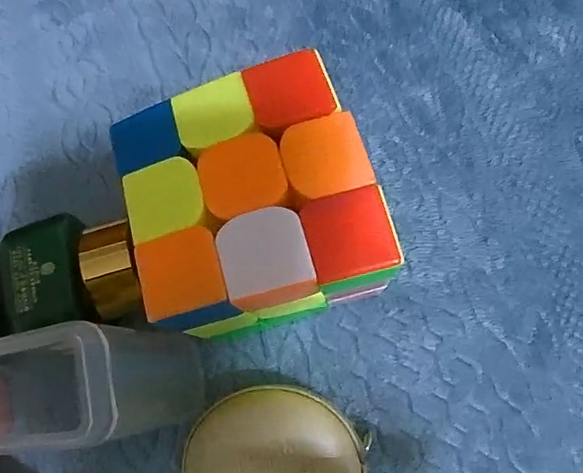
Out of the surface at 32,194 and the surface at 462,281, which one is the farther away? the surface at 32,194
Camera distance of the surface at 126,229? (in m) 0.134 metres
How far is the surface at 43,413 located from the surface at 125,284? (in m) 0.046 metres
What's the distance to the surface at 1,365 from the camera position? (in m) 0.095 metres
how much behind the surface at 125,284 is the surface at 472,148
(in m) 0.021 metres
